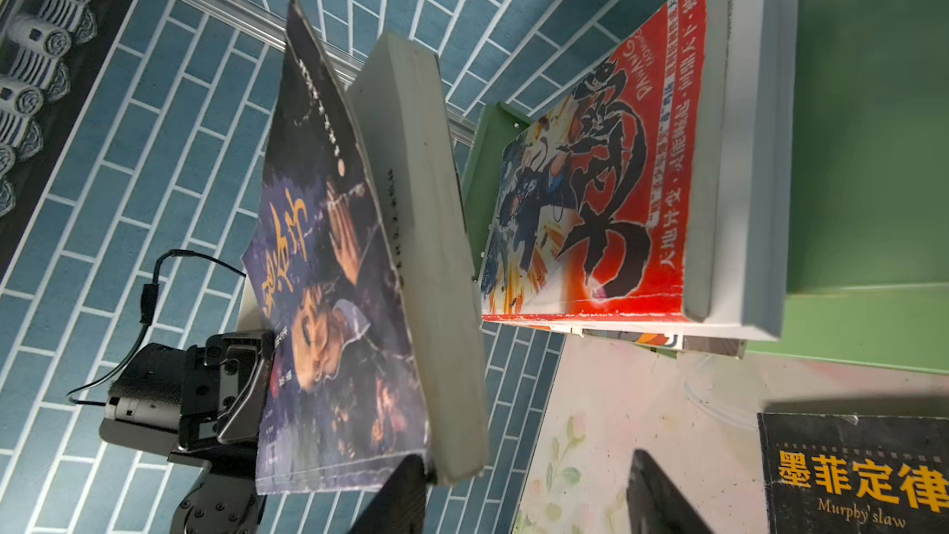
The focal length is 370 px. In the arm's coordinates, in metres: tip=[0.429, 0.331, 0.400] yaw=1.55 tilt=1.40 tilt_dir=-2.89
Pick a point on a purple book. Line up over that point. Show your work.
Purple book: at (339, 287)
Where the gripper would land: (515, 470)
Gap right in the picture ≈ -0.030 m
Gap up in the picture ≈ 0.055 m
Picture right, in the arm's axes = (cos(yaw), sin(yaw)) = (cos(1.55), sin(1.55)) = (0.021, 1.000)
Picture up, in the arm's axes = (-sin(yaw), cos(yaw)) = (-1.000, 0.021)
Move = gap right × picture right + gap up × picture up = -0.030 × (0.021, 1.000) + 0.055 × (-1.000, 0.021) = (-0.056, -0.029) m
New position = tip + move = (0.429, 0.331) + (-0.056, -0.029) = (0.373, 0.302) m
Length of the move = √((-0.056)² + (-0.029)²) = 0.063 m
Lined up already (within 0.02 m)? 0.063 ≥ 0.02, so no
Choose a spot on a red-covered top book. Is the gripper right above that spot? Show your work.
Red-covered top book: at (599, 190)
Where the gripper would land: (515, 470)
Gap right in the picture ≈ 0.013 m
Gap up in the picture ≈ 0.133 m
Picture right, in the arm's axes = (cos(yaw), sin(yaw)) = (cos(1.55), sin(1.55)) = (0.021, 1.000)
Picture up, in the arm's axes = (-sin(yaw), cos(yaw)) = (-1.000, 0.021)
Move = gap right × picture right + gap up × picture up = 0.013 × (0.021, 1.000) + 0.133 × (-1.000, 0.021) = (-0.133, 0.016) m
New position = tip + move = (0.429, 0.331) + (-0.133, 0.016) = (0.296, 0.347) m
Length of the move = √((-0.133)² + 0.016²) = 0.134 m
Lined up (within 0.02 m)? 0.134 ≥ 0.02, so no
